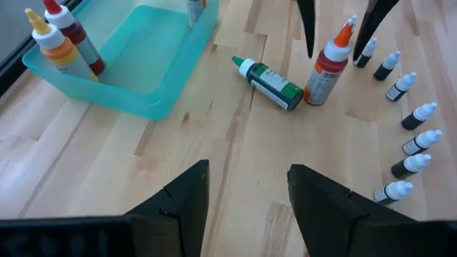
**In the camera frame, which vertical direction should the end effector take to move away from the green bottle at <270, 75>: up or down?
a) down b) up**
a

**Estimate from the photo: is the upright orange-capped bottle at <328, 63> more than 490 millimeters from the gripper's fingertips in a straight line?
a) Yes b) No**
b

**which direction should the gripper slide sideways so it gets farther from the green bottle at <270, 75>?
a) right b) left**
b

